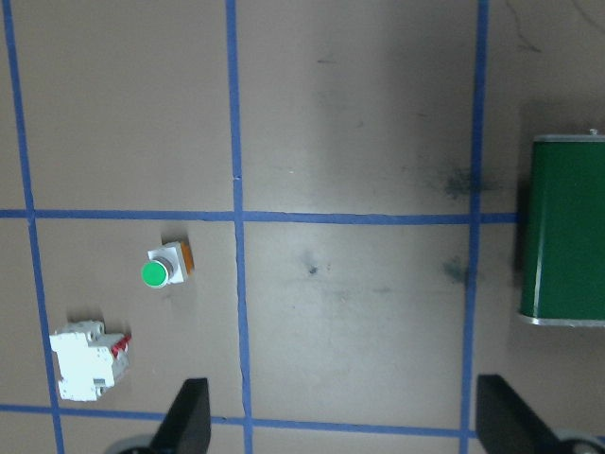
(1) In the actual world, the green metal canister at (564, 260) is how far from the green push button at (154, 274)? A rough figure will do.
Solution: 374 mm
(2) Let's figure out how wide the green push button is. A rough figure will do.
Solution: 25 mm
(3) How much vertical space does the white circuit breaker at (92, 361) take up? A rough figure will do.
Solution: 42 mm
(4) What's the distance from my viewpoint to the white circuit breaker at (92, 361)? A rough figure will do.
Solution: 471 mm
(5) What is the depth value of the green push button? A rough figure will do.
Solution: 425 mm
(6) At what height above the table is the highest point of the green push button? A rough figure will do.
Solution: 59 mm
